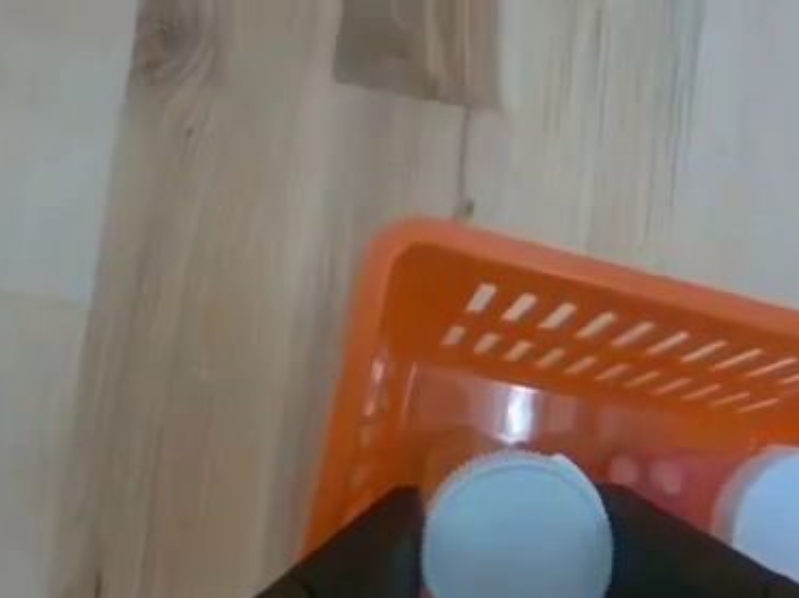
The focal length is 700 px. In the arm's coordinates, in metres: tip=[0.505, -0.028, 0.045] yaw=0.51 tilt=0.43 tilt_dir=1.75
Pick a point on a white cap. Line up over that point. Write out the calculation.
White cap: pixel (517, 528)
Going straight down, the gripper lands at: (510, 511)
Error right in the image ≈ -0.001 m
Error up in the image ≈ 0.000 m
Image right, in the arm's axes = (cos(yaw), sin(yaw)) = (cos(0.51), sin(0.51)) = (0.873, 0.488)
Image up, in the arm's axes = (-sin(yaw), cos(yaw)) = (-0.488, 0.873)
Move = error right · image right + error up · image up = -0.001 · (0.873, 0.488) + 0.000 · (-0.488, 0.873) = (-0.001, 0.000) m
Target = tip + move = (0.505, -0.028) + (-0.001, 0.000) = (0.504, -0.028) m
Distance to move = √((-0.001)² + 0.000²) = 0.001 m
Lined up to begin with (within 0.02 m)? 0.001 < 0.02, so yes
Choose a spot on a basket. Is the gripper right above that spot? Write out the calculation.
Basket: pixel (528, 343)
Going straight down, the gripper lands at: (510, 511)
Error right in the image ≈ 0.011 m
Error up in the image ≈ 0.029 m
Image right, in the arm's axes = (cos(yaw), sin(yaw)) = (cos(0.51), sin(0.51)) = (0.873, 0.488)
Image up, in the arm's axes = (-sin(yaw), cos(yaw)) = (-0.488, 0.873)
Move = error right · image right + error up · image up = 0.011 · (0.873, 0.488) + 0.029 · (-0.488, 0.873) = (-0.005, 0.031) m
Target = tip + move = (0.505, -0.028) + (-0.005, 0.031) = (0.500, 0.003) m
Distance to move = √((-0.005)² + 0.031²) = 0.031 m
Lined up (within 0.02 m)? 0.031 ≥ 0.02, so no
